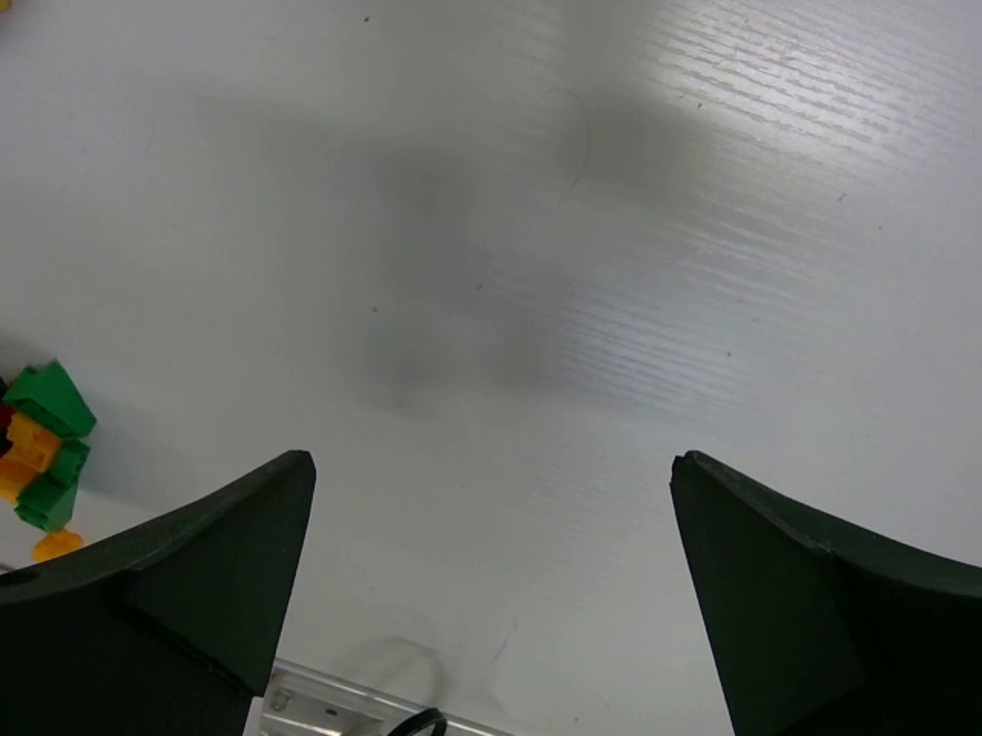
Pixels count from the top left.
Which side edge of the image is the green lego at (42, 391) not close to, right or left?

right

As seen from the camera, a string stretched from the orange lego at (36, 445) to the gripper would run in which direction, left or right?

right

